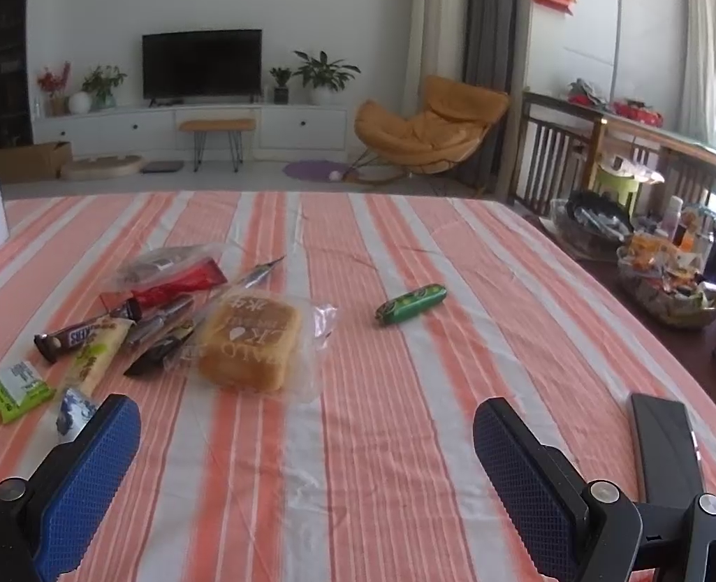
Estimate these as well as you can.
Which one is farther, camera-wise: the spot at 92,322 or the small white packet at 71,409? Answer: My answer is the spot at 92,322.
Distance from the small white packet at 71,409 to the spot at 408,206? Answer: Estimated: 62.1 centimeters.
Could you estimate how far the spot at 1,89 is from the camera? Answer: Roughly 217.2 centimeters.
